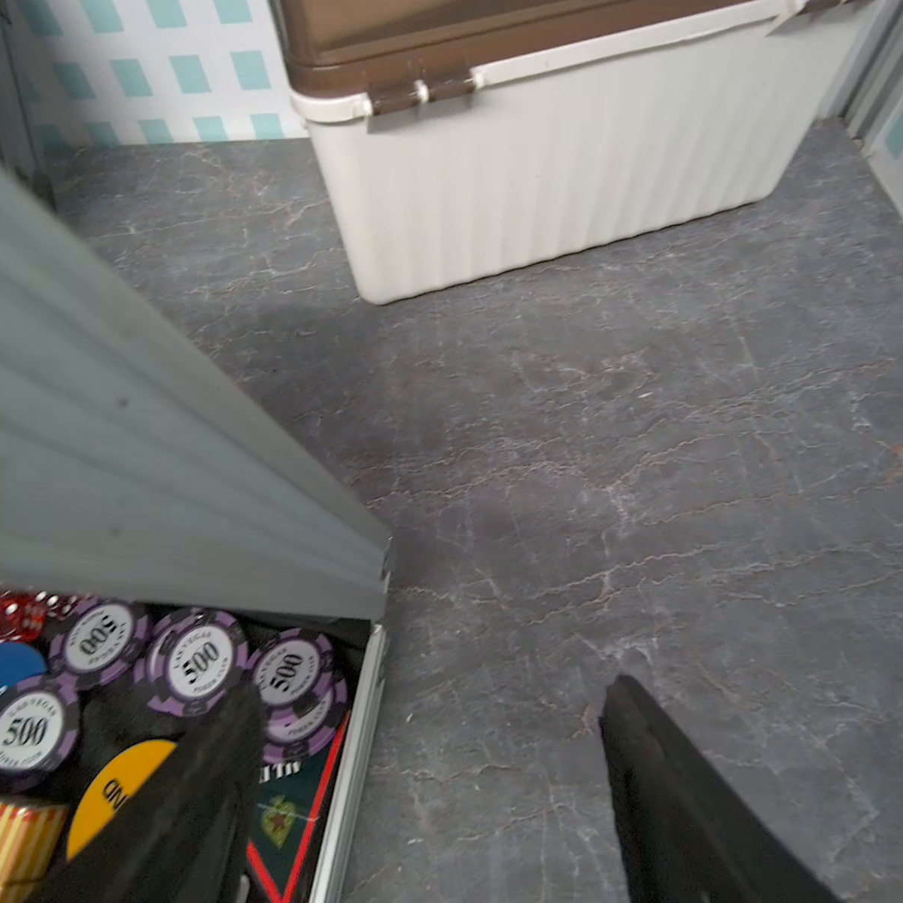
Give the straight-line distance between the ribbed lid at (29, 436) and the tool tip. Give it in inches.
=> 3.1
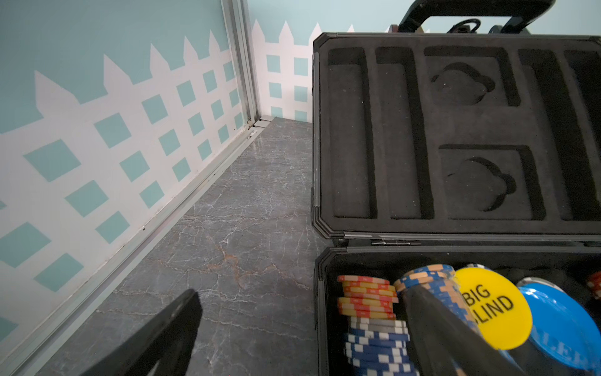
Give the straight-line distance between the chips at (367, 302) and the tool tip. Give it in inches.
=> 2.6
